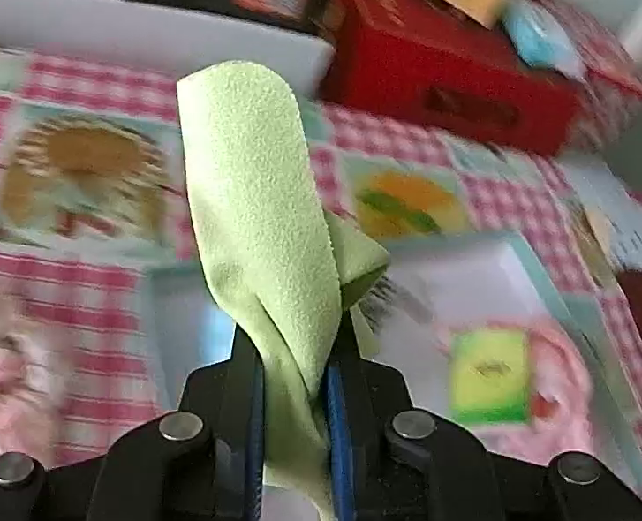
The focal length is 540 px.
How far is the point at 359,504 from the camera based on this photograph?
71 millimetres

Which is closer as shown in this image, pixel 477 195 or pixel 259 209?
pixel 259 209

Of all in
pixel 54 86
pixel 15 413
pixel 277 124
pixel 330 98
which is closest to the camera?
pixel 277 124

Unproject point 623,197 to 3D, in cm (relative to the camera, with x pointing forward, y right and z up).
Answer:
(59.2, 37.2, 6.6)

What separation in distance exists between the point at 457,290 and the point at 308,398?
309 mm

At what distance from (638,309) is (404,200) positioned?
0.27 m

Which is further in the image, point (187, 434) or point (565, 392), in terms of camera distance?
point (565, 392)

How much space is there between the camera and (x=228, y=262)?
10.1 centimetres

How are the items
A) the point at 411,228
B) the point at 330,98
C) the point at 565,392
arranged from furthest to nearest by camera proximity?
the point at 330,98, the point at 411,228, the point at 565,392

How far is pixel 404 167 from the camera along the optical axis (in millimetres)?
451

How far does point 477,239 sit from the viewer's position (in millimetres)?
406

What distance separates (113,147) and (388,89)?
1.026 ft

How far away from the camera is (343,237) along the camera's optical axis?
0.12m

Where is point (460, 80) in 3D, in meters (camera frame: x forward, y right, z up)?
(0.568, 0.158, 0.196)

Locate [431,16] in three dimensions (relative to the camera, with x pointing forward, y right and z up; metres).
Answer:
(0.581, 0.133, 0.281)

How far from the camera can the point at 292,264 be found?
97mm

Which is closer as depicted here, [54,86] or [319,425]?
[319,425]

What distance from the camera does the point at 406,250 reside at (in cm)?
37.0

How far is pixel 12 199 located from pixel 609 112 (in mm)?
797

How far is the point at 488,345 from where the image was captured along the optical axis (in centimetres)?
32.6

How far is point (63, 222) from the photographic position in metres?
0.30

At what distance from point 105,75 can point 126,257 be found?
0.16 meters

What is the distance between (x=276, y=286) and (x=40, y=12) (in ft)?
1.37
